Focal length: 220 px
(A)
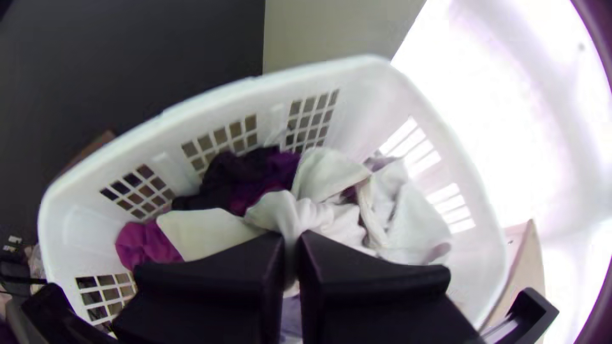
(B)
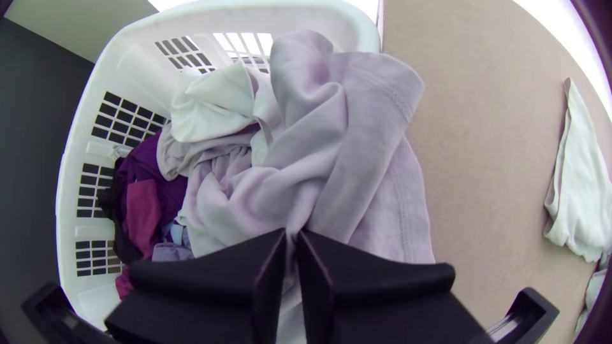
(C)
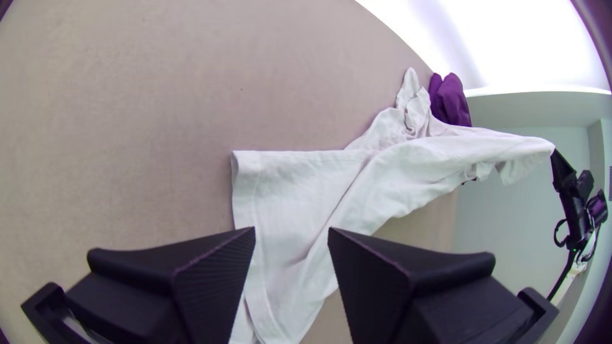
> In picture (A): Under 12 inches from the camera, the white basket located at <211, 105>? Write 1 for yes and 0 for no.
1
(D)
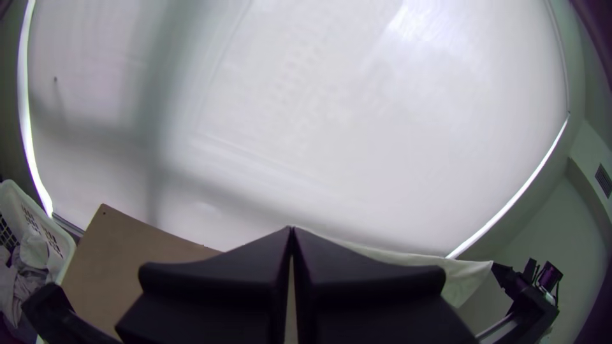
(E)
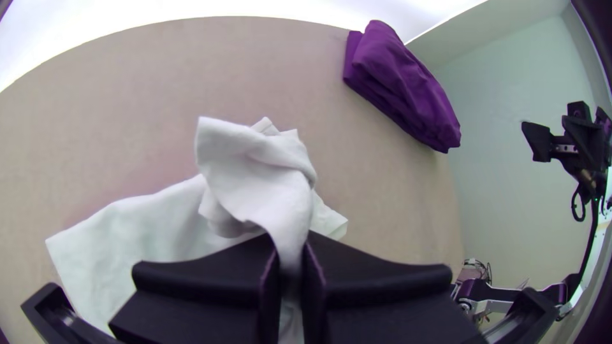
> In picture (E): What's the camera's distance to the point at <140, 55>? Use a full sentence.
From the lens, the point at <140, 55> is about 7.5 inches away.
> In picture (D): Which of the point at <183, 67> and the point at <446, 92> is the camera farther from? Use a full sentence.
Depth comparison of the point at <183, 67> and the point at <446, 92>: the farther is the point at <446, 92>.
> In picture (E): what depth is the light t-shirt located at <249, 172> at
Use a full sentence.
From where the picture was taken, the light t-shirt located at <249, 172> is about 4.1 inches away.
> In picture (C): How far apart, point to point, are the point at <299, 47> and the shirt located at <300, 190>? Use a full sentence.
The shirt located at <300, 190> lies at a distance from the point at <299, 47> of about 6.6 inches.
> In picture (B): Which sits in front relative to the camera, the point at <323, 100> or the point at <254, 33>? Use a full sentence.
Measured from the camera, the closer of the point at <323, 100> and the point at <254, 33> is the point at <323, 100>.
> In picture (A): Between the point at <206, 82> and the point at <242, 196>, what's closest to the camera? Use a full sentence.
Between the point at <206, 82> and the point at <242, 196>, the lens is nearest to the point at <242, 196>.
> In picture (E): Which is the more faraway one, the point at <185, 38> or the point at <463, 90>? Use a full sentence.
For the point at <185, 38> versus the point at <463, 90>, the deeper object is the point at <463, 90>.
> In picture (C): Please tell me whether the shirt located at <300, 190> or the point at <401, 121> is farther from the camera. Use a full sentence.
Looking at the shirt located at <300, 190> and the point at <401, 121>, the one further back is the point at <401, 121>.
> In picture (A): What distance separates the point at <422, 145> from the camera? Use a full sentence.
The distance between the lens and the point at <422, 145> is 11.5 inches.
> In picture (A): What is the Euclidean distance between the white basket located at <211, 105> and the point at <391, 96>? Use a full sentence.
The white basket located at <211, 105> and the point at <391, 96> are 10.3 inches apart.
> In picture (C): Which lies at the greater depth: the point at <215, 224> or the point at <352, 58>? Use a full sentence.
In terms of distance to the camera, between the point at <215, 224> and the point at <352, 58> the larger belongs to the point at <352, 58>.
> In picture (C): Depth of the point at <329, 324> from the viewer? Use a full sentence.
The distance between the lens and the point at <329, 324> is 10.7 inches.
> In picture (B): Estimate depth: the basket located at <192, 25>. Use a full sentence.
Along the camera's viewing axis, the basket located at <192, 25> is 7.7 inches out.
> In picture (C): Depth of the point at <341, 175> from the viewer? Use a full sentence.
The distance between the lens and the point at <341, 175> is 10.2 inches.
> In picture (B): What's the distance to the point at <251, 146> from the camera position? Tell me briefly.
The depth of the point at <251, 146> is 10.6 inches.
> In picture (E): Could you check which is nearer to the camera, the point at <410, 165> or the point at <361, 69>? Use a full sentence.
The nearer to the camera, of the point at <410, 165> and the point at <361, 69>, is the point at <361, 69>.
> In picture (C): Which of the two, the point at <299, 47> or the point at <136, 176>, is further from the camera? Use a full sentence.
Of the point at <299, 47> and the point at <136, 176>, the one with the larger depth is the point at <299, 47>.
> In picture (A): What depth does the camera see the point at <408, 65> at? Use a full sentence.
Measured from the camera, the point at <408, 65> is 15.2 inches away.
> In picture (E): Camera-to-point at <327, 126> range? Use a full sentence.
The camera is separated from the point at <327, 126> by 12.1 inches.
